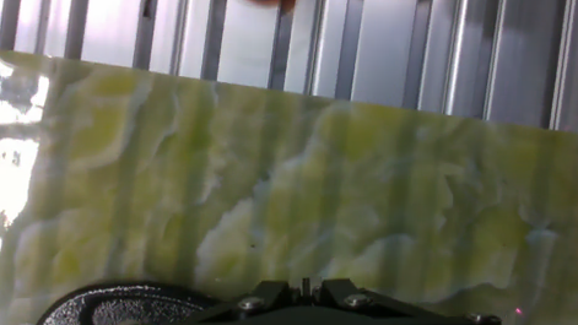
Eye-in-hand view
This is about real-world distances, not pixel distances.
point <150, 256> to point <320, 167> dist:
4 inches
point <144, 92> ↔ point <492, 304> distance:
9 inches
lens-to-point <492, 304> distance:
12 inches
